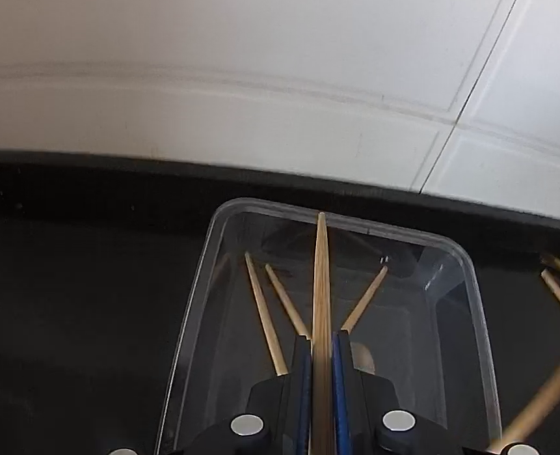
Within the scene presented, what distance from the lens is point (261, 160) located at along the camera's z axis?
13.43 inches

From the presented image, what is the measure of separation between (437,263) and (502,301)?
3.87 inches

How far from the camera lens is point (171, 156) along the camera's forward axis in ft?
1.117

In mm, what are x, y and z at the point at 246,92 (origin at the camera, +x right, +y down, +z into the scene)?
(-27, -104, 295)

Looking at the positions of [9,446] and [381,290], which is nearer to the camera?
[9,446]

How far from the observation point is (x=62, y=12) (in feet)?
0.805

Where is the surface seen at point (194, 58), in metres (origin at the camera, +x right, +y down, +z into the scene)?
(-0.065, -0.125, 0.276)

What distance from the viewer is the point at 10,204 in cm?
33.8

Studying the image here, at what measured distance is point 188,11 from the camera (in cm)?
24.9

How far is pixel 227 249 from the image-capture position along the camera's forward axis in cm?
31.4

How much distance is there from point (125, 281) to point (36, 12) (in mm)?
234

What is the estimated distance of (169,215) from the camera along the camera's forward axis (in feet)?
1.157

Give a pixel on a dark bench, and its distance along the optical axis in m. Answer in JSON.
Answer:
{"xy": [55, 280], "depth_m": 0.294}

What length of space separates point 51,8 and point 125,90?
0.099 metres

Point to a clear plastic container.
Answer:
(478, 319)

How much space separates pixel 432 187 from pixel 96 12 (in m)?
0.326

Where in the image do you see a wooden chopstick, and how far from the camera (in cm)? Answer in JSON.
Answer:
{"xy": [323, 411], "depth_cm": 10.2}

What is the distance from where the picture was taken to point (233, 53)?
271 mm

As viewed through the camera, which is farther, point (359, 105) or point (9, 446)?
point (359, 105)
